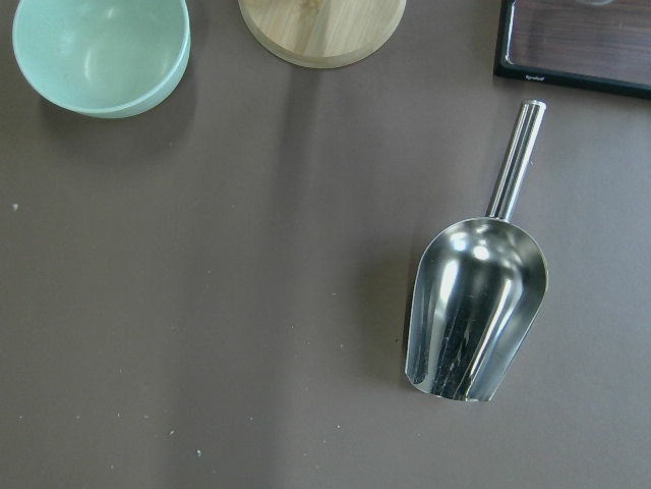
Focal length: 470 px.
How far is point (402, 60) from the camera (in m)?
0.415
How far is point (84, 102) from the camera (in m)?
0.381
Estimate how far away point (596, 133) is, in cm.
40.8
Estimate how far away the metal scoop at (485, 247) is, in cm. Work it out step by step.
Physical size ~ 8.3 cm
Endpoints: (446, 228), (546, 278)
Size in the image = sqrt((546 - 446)**2 + (278 - 228)**2) = 112 px
Depth = focal length * physical size / size in the image = 470 * 8.3 / 112 = 34.8 cm
